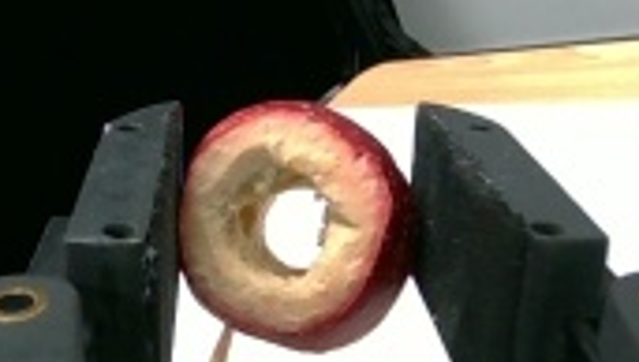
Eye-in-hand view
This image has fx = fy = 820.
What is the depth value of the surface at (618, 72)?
approx. 0.497m

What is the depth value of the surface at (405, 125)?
approx. 0.533m

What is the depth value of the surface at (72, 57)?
approx. 1.344m

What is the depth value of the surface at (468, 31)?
approx. 1.798m

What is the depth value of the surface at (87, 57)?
approx. 1.364m

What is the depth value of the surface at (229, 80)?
approx. 1.558m

